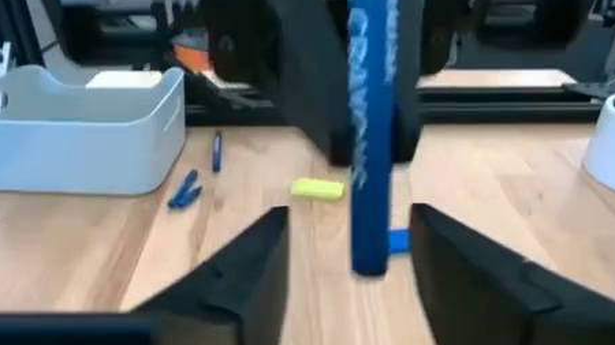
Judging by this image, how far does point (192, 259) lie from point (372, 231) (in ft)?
0.947

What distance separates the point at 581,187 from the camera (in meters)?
0.434

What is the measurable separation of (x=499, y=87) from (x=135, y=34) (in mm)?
546

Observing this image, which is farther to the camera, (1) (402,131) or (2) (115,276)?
(2) (115,276)

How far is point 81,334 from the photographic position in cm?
3.5

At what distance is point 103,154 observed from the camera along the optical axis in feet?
1.290

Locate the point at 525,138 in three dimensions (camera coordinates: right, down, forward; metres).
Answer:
(0.256, -0.041, 0.516)

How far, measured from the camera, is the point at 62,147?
388mm

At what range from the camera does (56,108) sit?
492 mm

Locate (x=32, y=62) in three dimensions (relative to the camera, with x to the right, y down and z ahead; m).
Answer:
(-0.316, -0.127, 0.494)

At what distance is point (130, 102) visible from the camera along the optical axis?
49.1 cm

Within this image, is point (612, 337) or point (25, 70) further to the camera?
point (25, 70)

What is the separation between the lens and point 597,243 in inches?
14.51

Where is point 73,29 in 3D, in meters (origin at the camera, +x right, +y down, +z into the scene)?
(-0.083, -0.051, 0.151)

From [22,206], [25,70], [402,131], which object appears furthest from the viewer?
[25,70]

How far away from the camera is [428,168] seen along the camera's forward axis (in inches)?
18.25

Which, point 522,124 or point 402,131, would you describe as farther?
point 522,124

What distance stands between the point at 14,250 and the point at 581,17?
41.2 cm

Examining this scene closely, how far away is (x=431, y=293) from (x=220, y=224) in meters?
0.313

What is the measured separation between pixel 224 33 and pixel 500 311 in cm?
10.7

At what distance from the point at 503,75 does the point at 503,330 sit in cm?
66.1

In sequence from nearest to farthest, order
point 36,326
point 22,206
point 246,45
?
1. point 36,326
2. point 246,45
3. point 22,206

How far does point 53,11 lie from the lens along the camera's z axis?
142 millimetres
